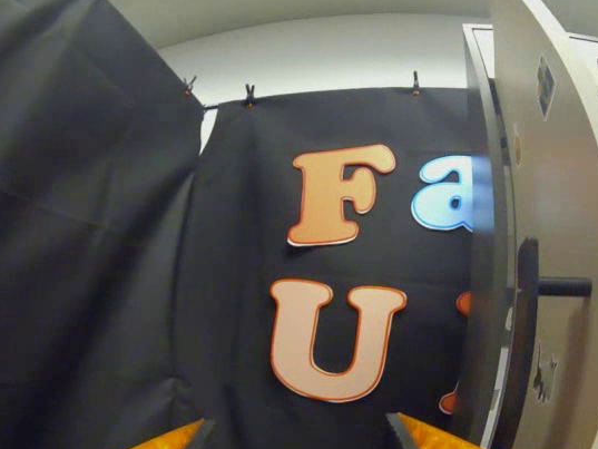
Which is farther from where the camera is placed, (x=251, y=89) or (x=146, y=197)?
(x=251, y=89)

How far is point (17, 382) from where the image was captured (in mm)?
429

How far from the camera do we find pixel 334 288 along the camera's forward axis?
892 millimetres

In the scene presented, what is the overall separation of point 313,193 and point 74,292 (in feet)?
2.298

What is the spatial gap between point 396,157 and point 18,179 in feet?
3.098

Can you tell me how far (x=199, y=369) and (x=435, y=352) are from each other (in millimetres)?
630

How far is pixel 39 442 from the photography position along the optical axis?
0.425 meters

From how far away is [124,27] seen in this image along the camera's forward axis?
0.739 meters

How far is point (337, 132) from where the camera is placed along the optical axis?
1111 millimetres

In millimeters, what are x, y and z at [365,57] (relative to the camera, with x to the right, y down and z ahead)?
(286, -838, 1387)

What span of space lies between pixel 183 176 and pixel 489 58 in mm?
914

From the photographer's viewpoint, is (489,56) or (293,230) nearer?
(489,56)

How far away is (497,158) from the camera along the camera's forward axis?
389 mm

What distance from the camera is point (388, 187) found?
96.5 cm

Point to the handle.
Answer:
(525, 344)

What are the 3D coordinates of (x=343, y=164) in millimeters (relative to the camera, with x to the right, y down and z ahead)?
(132, -206, 1048)

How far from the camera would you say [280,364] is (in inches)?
34.21

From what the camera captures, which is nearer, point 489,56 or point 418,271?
point 489,56
